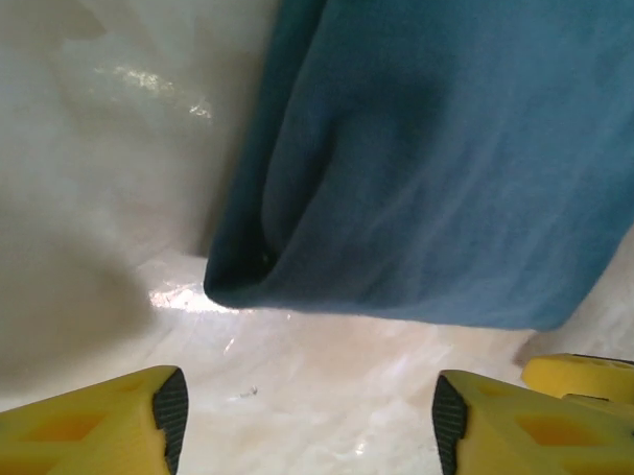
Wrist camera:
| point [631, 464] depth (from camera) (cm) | 5.8 |
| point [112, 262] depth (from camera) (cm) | 8.9 |
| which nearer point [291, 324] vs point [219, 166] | point [219, 166] |
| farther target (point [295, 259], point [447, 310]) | point [447, 310] |
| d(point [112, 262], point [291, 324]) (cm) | 5.8 |
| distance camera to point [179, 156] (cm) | 8.7 |
